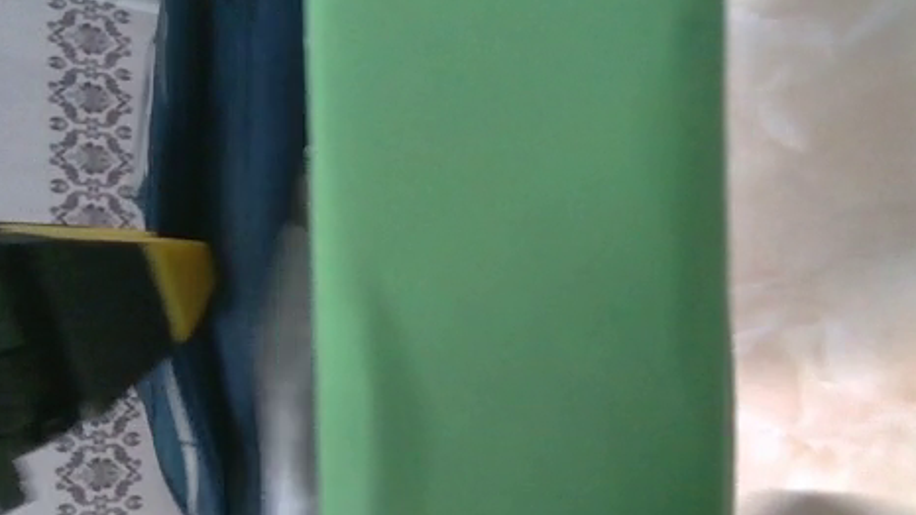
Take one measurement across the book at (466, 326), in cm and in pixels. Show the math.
Actual span ≈ 2.8 cm
Endpoints: (315, 329), (728, 323)
Apparent span = sqrt((728 - 315)^2 + (329 - 323)^2) = 413 px
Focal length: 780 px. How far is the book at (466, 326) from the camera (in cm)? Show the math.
Distance from the camera = focal length * actual span / apparent span = 780 * 2.8 / 413 = 5.3 cm
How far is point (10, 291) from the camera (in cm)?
20.1
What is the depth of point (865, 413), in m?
0.20
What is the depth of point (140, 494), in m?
0.72
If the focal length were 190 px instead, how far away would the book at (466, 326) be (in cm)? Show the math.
Distance from the camera = focal length * actual span / apparent span = 190 * 2.8 / 413 = 1.3 cm
